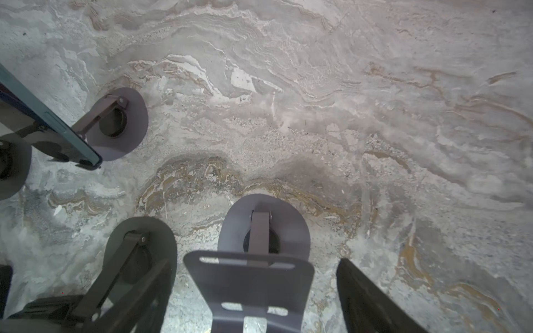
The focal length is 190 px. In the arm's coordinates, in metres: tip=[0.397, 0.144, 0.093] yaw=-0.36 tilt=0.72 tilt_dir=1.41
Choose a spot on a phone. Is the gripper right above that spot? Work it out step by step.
Phone: at (48, 134)
Where the gripper would land: (257, 270)
Offset right in the picture: about -0.176 m
Offset up in the picture: about 0.084 m
Picture right, in the arm's axes = (cos(yaw), sin(yaw)) = (cos(-0.36), sin(-0.36)) = (0.936, -0.352)
Picture up, in the arm's axes = (-sin(yaw), cos(yaw)) = (0.352, 0.936)
Move = offset right * picture right + offset up * picture up = -0.176 * (0.936, -0.352) + 0.084 * (0.352, 0.936) = (-0.135, 0.141) m
Goal = tip + move = (0.397, 0.144) + (-0.135, 0.141) = (0.262, 0.285) m
Distance to move = sqrt((-0.135)^2 + 0.141^2) = 0.195 m
Lined up (within 0.02 m)? 0.195 >= 0.02, so no
